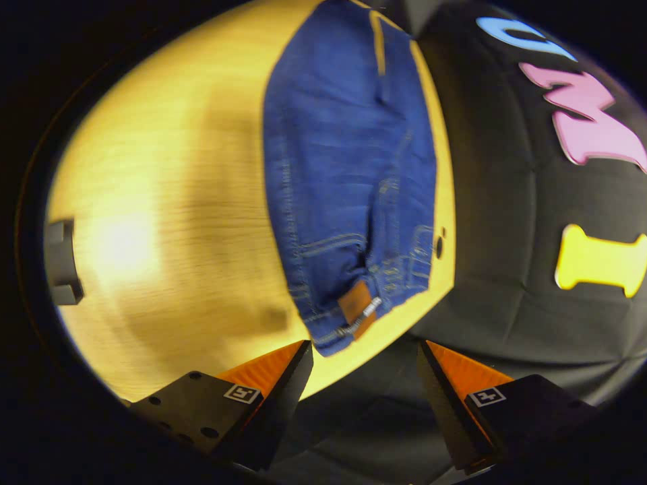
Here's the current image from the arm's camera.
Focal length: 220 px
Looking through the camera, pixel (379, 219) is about 0.26 m away.
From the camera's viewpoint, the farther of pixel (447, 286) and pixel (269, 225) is pixel (447, 286).
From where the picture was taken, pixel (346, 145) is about 0.22 m away.
